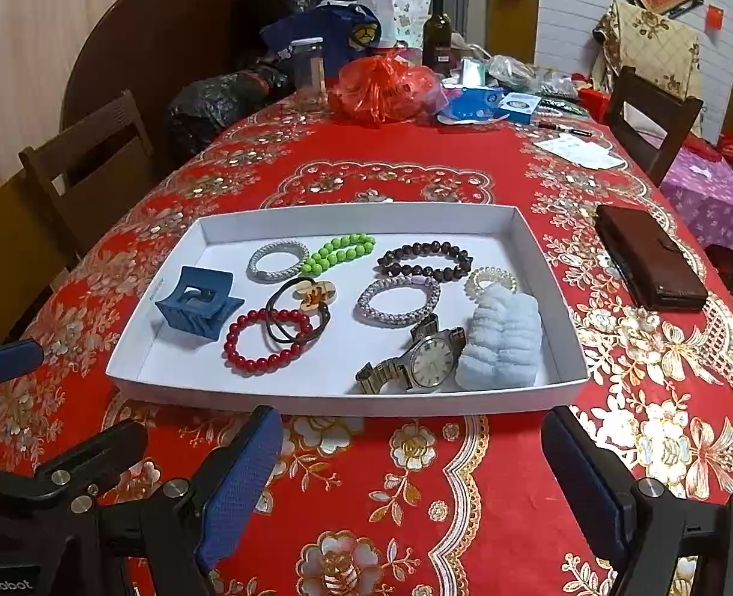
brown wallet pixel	(647, 264)
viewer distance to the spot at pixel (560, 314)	243 mm
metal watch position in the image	(425, 360)
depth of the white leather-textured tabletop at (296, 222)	No white leather-textured tabletop in view
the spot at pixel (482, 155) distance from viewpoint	525 mm
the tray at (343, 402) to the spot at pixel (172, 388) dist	118 mm
